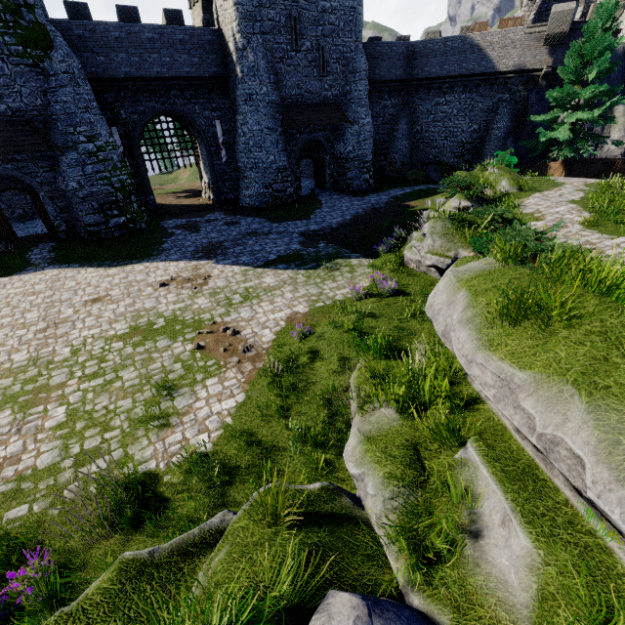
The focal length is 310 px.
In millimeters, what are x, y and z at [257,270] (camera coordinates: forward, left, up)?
(13836, 2443, 1881)

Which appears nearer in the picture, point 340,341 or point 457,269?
point 457,269

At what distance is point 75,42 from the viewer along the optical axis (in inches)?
707

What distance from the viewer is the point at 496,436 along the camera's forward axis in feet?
14.9

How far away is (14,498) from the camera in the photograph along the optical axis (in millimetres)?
5902

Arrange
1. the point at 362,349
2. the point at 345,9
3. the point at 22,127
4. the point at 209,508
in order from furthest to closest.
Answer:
the point at 345,9, the point at 22,127, the point at 362,349, the point at 209,508

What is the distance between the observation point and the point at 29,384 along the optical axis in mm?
8508

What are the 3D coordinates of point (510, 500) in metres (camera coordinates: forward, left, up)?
(3.54, -2.24, -2.13)

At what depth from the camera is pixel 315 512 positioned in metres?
4.41

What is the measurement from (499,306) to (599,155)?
3042cm

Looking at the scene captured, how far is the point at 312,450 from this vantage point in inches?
240

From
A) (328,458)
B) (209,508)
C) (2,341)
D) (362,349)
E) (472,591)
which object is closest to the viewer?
(472,591)

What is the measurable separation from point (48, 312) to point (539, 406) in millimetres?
14889

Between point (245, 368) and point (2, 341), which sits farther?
point (2, 341)

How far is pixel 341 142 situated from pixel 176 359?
23.8 meters

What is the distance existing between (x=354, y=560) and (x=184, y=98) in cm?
2737

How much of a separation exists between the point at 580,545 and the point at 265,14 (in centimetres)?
2744

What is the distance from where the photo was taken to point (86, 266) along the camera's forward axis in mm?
15562

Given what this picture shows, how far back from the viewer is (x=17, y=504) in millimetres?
5820

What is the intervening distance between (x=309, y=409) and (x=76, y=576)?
4708 millimetres

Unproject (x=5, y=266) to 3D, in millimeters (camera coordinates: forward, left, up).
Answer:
(16516, 16232, 2452)

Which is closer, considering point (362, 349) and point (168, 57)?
point (362, 349)

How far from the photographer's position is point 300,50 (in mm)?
21594
